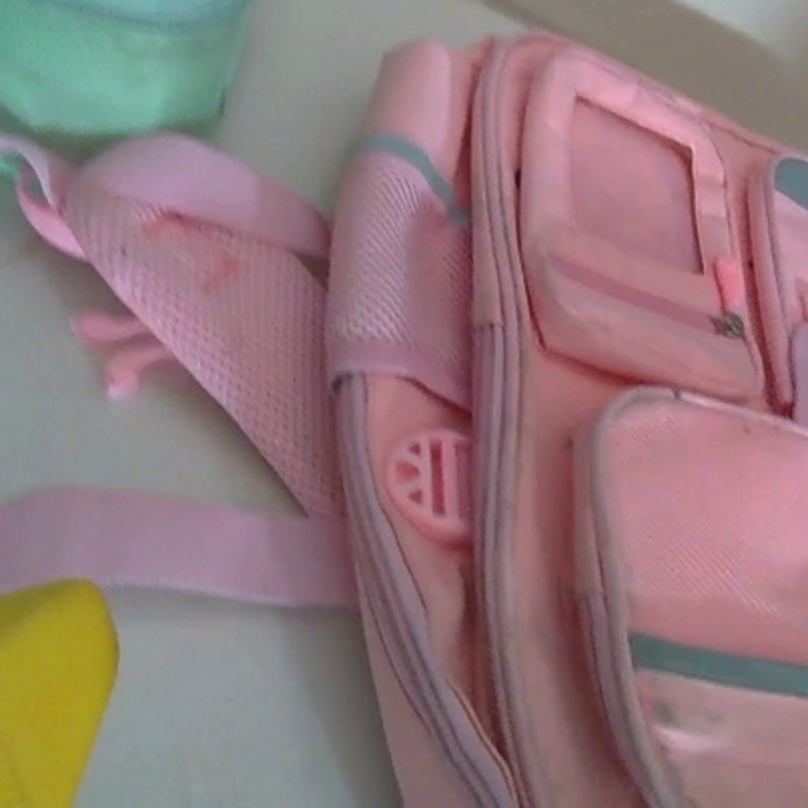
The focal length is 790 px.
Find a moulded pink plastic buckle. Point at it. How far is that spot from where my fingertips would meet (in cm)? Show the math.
Where the fingertips would meet: pixel (505, 619), depth ~ 9.4 cm
Moulded pink plastic buckle: pixel (426, 476), depth ~ 22.9 cm
Forward = object depth - fingertip depth = 22.9 - 9.4 = 13.5 cm
Right of the fingertips ~ -2.1 cm
Down from the fingertips ~ 0.9 cm
Total distance = sqrt(forward**2 + right**2 + down**2) = sqrt(13.5**2 + (-2.1)**2 + 0.9**2) = 13.7 cm
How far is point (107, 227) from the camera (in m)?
0.233
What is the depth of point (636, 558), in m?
0.220
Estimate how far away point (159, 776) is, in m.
0.194
